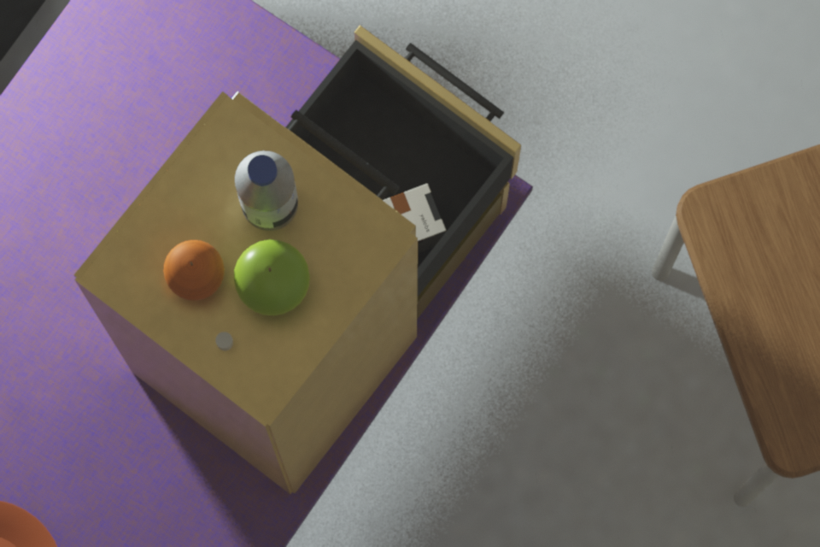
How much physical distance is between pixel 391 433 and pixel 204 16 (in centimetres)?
93.2

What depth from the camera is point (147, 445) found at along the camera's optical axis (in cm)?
348.2

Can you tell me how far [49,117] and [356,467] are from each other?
94.5 cm

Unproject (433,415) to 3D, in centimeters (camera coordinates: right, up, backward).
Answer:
(3.7, -22.4, -427.9)

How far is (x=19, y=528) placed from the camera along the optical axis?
11.316 feet

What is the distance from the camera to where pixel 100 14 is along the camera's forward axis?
11.796ft

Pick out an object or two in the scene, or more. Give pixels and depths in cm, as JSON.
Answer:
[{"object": "bottle", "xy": [266, 191], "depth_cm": 278.8}]

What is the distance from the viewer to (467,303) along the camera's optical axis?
4.314m

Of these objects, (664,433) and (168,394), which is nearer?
(168,394)

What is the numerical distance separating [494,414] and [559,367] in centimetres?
12.7

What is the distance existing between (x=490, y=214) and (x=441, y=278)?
0.104m

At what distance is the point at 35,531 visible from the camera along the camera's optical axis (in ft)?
11.301

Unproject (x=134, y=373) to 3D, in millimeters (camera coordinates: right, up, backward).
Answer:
(-353, -128, -3486)

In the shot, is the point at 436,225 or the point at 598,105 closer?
the point at 436,225

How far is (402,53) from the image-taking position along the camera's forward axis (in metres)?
4.396

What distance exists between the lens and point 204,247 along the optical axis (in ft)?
9.382

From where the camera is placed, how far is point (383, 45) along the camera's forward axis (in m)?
3.277

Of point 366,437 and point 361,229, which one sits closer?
point 361,229
